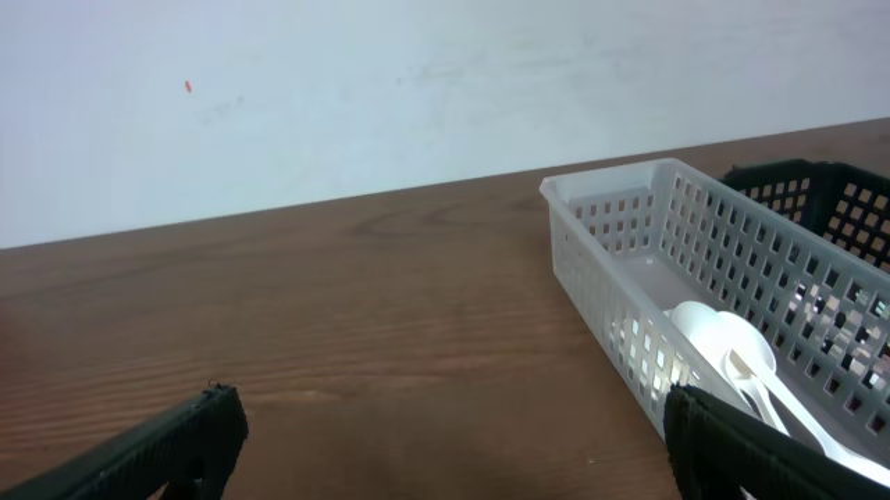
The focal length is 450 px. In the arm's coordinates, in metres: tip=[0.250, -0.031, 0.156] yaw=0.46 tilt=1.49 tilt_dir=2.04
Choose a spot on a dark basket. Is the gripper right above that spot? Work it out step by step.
Dark basket: pixel (826, 195)
Spot straight below the gripper: below the image
Error right in the image ≈ 0.305 m
Error up in the image ≈ 0.276 m
Image right, in the arm's axes = (cos(yaw), sin(yaw)) = (cos(0.46), sin(0.46)) = (0.896, 0.444)
Image up, in the arm's axes = (-sin(yaw), cos(yaw)) = (-0.444, 0.896)
Move = error right × image right + error up × image up = 0.305 × (0.896, 0.444) + 0.276 × (-0.444, 0.896) = (0.151, 0.383) m
Goal = tip + move = (0.250, -0.031) + (0.151, 0.383) = (0.401, 0.352) m
Distance to move = √(0.151² + 0.383²) = 0.412 m
Lined up (within 0.02 m)? 0.412 ≥ 0.02, so no
